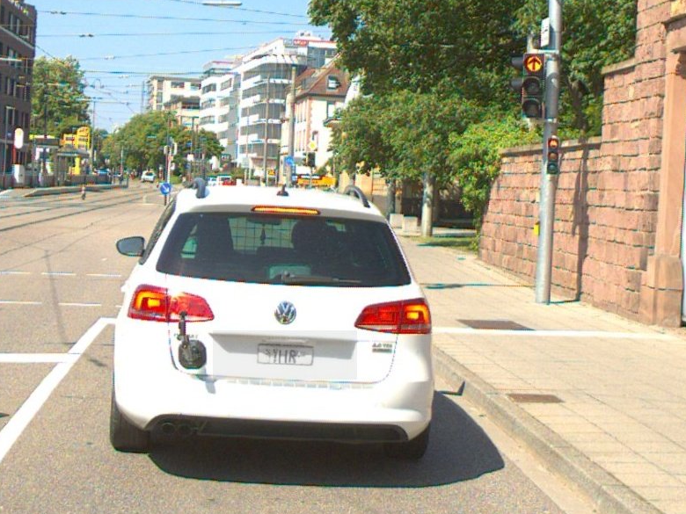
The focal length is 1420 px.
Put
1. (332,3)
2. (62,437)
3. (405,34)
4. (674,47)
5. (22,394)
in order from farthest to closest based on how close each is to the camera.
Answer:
(332,3), (405,34), (674,47), (22,394), (62,437)

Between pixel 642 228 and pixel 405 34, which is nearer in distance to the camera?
pixel 642 228

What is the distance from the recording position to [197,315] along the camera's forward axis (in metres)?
7.05

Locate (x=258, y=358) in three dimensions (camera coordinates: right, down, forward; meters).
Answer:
(-0.42, 0.48, 7.12)

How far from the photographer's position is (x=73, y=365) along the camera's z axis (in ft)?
36.1

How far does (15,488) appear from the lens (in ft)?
22.8

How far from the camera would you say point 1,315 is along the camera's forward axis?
573 inches

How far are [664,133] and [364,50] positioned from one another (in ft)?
59.2

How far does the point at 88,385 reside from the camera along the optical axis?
10.0 meters

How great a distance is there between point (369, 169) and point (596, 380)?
1857 inches

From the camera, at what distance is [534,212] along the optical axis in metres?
22.8

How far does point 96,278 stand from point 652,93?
811 cm

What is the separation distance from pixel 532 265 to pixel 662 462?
50.0 feet

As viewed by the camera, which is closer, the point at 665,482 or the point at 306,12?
the point at 665,482

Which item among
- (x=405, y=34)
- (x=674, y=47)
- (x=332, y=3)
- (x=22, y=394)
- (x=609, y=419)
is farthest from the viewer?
(x=332, y=3)

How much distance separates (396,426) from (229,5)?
55761 mm

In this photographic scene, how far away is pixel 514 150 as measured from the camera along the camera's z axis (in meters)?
24.3

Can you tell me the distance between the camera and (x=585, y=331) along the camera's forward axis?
1474 centimetres

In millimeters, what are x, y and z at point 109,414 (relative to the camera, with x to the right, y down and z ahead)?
(-1473, 946, 8934)

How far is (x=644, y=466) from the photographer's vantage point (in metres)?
7.34

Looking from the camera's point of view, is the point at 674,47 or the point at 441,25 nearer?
the point at 674,47

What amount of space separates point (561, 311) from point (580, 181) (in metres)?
3.16

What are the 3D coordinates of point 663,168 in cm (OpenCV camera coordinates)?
(356, -95, 1597)
